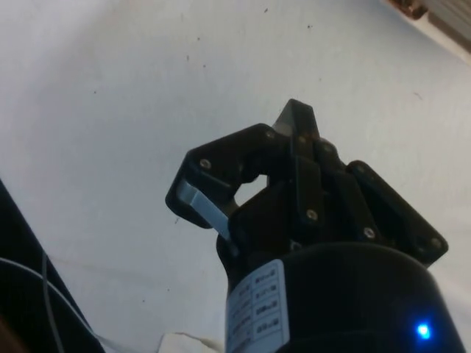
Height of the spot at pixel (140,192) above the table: 0.00 m.
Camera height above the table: 0.44 m.
